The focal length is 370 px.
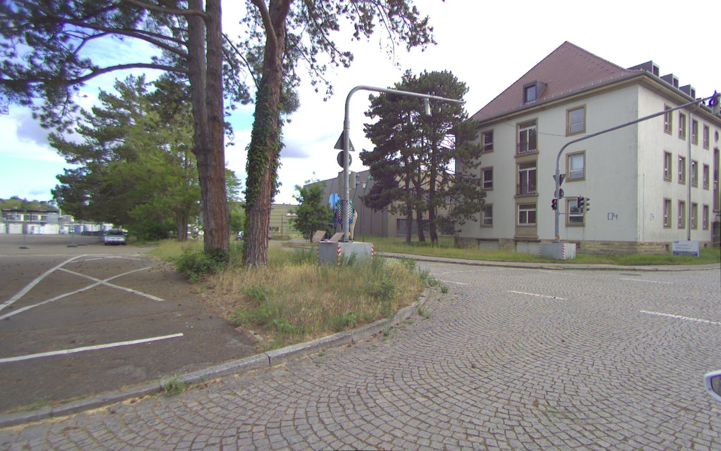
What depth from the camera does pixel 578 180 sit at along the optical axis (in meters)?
28.8

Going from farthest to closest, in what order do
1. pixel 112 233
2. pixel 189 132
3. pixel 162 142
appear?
pixel 162 142 → pixel 112 233 → pixel 189 132

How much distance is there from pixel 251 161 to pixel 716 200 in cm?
4546

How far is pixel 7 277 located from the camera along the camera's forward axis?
885 centimetres

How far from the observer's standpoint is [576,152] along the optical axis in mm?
29185

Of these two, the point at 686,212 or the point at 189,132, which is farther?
the point at 686,212

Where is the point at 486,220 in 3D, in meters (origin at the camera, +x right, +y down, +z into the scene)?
(12.47, -0.75, 37.45)

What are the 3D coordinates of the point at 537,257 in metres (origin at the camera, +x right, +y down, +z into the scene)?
(9.59, 1.52, 20.30)

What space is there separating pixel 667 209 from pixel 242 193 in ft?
109

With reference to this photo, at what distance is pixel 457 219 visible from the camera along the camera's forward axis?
104 feet

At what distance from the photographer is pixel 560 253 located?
2017 centimetres

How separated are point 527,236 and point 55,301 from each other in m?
32.6

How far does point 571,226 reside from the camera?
95.9 ft

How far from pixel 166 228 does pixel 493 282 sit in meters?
37.2

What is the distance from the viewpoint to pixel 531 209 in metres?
35.4

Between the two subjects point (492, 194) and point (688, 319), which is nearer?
point (688, 319)

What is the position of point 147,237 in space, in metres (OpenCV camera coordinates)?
(-21.40, 0.89, 36.74)

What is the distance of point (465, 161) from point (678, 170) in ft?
57.0

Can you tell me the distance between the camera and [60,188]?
3759 centimetres

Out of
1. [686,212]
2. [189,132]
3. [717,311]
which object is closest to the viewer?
[717,311]

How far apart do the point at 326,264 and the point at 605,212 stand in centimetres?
2579

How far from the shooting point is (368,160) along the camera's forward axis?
36111 mm

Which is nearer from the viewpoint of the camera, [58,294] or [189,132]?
[58,294]
